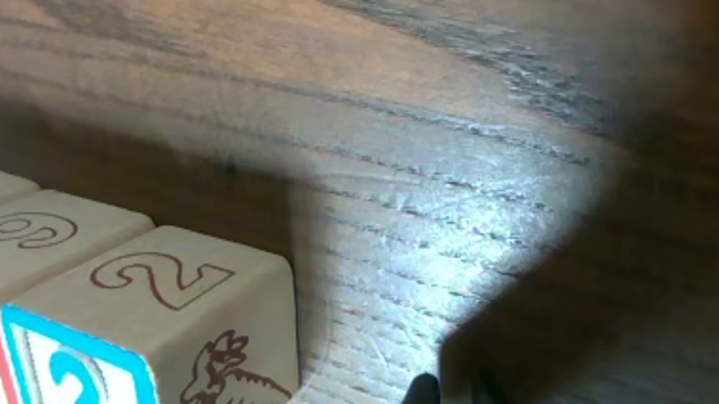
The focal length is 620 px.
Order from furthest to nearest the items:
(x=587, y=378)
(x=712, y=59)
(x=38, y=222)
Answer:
(x=38, y=222) → (x=587, y=378) → (x=712, y=59)

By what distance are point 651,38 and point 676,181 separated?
0.02 meters

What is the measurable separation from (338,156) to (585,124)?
3.7cm

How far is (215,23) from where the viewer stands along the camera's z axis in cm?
9.6

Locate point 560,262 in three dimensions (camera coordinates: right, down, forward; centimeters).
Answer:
(2.7, 0.8, 8.0)

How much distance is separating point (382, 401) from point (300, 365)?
0.65 inches

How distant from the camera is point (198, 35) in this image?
0.10 m

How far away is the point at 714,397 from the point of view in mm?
76

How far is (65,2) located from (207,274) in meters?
0.05

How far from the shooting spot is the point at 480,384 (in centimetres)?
8.5

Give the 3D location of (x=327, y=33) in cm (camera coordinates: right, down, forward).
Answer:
(-0.4, -2.3, 8.7)

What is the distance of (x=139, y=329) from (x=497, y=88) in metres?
0.06

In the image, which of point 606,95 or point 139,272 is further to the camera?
point 139,272

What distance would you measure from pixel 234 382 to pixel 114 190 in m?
0.05

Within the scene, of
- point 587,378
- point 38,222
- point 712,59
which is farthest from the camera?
point 38,222

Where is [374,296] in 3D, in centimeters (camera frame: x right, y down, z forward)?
(0.3, 1.5, 9.9)

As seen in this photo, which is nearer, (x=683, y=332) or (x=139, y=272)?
(x=683, y=332)

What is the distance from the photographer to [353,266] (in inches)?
3.88

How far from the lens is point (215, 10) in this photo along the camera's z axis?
0.10 m

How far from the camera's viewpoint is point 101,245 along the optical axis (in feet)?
0.35

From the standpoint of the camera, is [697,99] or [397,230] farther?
[397,230]

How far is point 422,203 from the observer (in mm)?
88

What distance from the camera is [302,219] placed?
0.10 m
